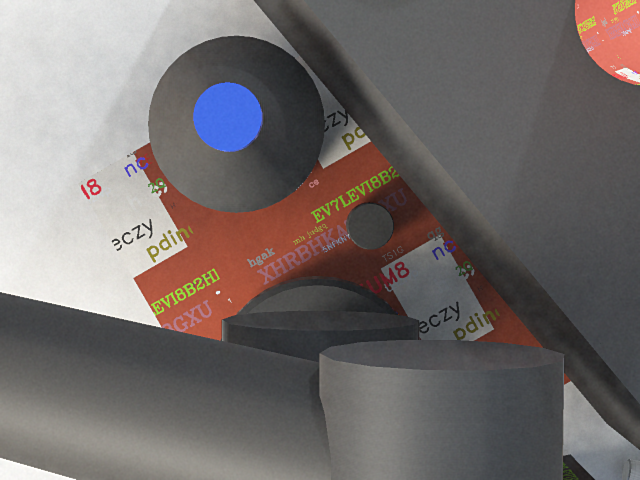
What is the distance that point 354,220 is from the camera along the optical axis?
877mm

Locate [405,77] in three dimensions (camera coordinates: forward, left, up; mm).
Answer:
(605, -38, 72)

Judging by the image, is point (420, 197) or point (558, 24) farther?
point (420, 197)

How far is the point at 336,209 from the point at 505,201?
0.310 meters

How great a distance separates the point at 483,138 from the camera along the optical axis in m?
0.606

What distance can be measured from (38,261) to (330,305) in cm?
20.0

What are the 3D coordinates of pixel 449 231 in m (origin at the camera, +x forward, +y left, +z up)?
(0.883, -0.084, 0.006)

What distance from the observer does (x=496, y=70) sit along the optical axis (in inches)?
23.82

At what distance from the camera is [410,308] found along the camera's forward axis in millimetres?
913

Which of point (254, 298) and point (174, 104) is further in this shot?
point (254, 298)

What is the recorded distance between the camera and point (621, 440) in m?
0.918

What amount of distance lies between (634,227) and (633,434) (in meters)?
0.209

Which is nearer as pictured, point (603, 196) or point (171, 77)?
point (603, 196)

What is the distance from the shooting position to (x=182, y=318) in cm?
91.1

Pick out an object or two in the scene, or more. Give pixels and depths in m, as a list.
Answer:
- bottle (236,124): 0.596 m

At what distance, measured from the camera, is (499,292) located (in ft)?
2.927

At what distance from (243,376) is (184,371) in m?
0.029

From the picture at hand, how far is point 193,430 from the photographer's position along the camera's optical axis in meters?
0.604
